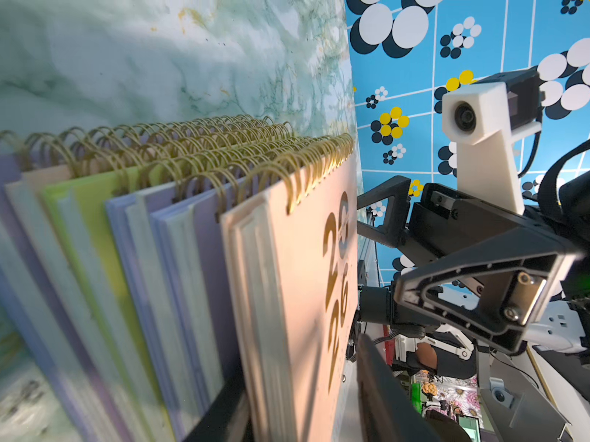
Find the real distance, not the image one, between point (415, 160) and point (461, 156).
51.6 cm
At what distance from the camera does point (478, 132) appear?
15.2 cm
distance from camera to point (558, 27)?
45.0 cm
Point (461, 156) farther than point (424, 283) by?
5.6 cm
